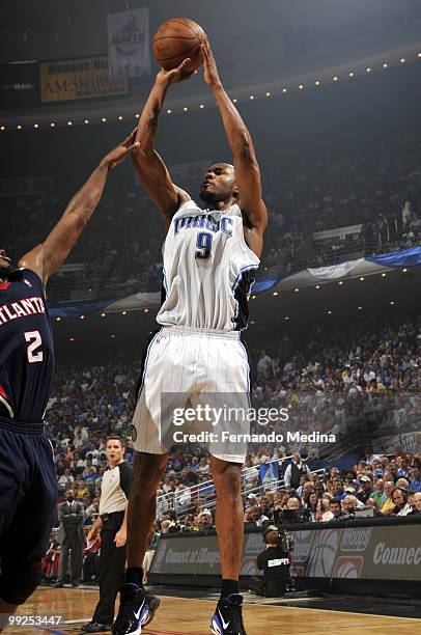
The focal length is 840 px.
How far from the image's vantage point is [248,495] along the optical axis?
11.8 meters

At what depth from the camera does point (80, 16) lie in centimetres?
3000

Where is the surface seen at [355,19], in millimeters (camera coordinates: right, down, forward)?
(4555, -9389, 26531)

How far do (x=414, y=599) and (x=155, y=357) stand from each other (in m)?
5.38

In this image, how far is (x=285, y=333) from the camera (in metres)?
25.5

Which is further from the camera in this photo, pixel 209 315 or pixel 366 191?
pixel 366 191

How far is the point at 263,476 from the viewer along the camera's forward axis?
11.4m

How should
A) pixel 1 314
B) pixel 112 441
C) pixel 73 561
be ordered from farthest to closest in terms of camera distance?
pixel 73 561, pixel 112 441, pixel 1 314

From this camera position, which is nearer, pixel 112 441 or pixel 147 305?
pixel 112 441

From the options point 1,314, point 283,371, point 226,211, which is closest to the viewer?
point 1,314

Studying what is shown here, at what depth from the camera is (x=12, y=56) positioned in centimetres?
3011

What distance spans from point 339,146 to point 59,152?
10.3m

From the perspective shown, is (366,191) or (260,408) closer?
(260,408)

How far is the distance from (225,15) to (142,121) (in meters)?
25.9

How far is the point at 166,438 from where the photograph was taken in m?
4.11

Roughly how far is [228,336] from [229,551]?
107 centimetres

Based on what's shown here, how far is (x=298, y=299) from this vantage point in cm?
2409

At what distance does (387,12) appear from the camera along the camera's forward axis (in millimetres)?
26312

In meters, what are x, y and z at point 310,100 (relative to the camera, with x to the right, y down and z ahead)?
(3.28, -7.13, 27.64)

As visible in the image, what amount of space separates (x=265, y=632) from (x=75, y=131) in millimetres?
26514

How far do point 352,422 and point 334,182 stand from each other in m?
15.6

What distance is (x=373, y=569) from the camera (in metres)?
8.99

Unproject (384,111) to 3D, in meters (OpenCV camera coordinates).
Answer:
(5.46, -6.47, 26.48)
